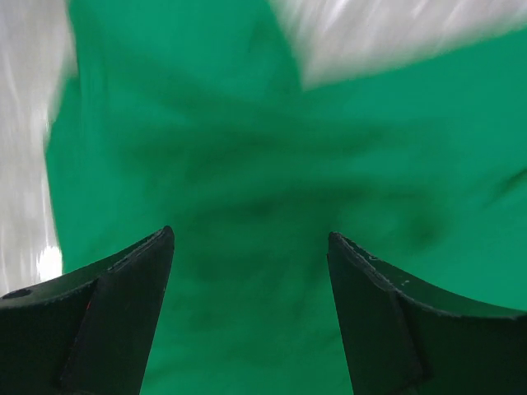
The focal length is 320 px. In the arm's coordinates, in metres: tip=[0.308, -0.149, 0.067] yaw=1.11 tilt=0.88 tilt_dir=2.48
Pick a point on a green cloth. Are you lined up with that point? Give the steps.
Green cloth: pixel (189, 129)
Going straight down, the gripper lands at: (232, 224)
Error right in the image ≈ -0.027 m
Error up in the image ≈ 0.058 m
Image right, in the arm's axes = (cos(yaw), sin(yaw)) = (cos(1.11), sin(1.11)) = (0.445, 0.896)
Image up, in the arm's axes = (-sin(yaw), cos(yaw)) = (-0.896, 0.445)
Move = error right × image right + error up × image up = -0.027 × (0.445, 0.896) + 0.058 × (-0.896, 0.445) = (-0.064, 0.002) m
New position = tip + move = (0.308, -0.149) + (-0.064, 0.002) = (0.244, -0.147) m
Distance to move = √((-0.064)² + 0.002²) = 0.064 m
Lined up (within 0.02 m)? 0.064 ≥ 0.02, so no
